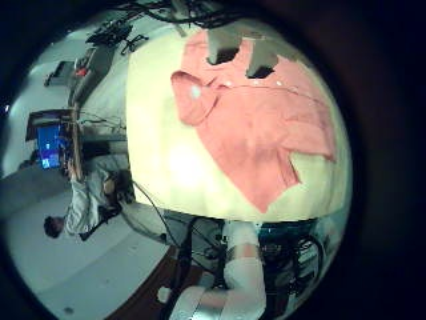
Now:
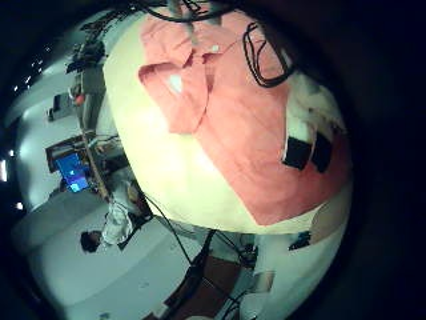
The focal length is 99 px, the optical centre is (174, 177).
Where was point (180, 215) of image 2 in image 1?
[169, 204]
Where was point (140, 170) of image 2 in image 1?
[138, 159]
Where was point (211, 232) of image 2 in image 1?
[192, 219]
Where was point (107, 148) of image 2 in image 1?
[86, 131]
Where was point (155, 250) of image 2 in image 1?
[117, 247]
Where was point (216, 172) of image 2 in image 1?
[208, 171]
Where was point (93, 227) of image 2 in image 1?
[56, 212]
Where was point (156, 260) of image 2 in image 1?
[118, 258]
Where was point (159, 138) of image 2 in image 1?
[170, 136]
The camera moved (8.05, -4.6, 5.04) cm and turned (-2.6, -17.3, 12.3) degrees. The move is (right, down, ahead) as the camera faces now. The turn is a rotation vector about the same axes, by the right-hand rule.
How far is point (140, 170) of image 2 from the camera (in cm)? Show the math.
In image 1: (138, 159)
Lens distortion: small
With the camera's turn undone = (138, 159) rotated by (2.6, 17.3, -12.3) degrees = (166, 160)
Shift in x = 166 - 140 = 26 px
Pixels from centre = 166 - 174 = -8 px
Depth = (focal length × move right - pixels from centre × move ahead) / shift = (99 × 8.05 - (-8) × 5.04) / 26 = (796.95 - (-40.32)) / 26 = 837.27 / 26 = 32.2 cm
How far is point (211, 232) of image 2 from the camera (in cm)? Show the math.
In image 1: (192, 219)
Lens distortion: too large to triangulate
Depth by eye ≈ 23.4 cm
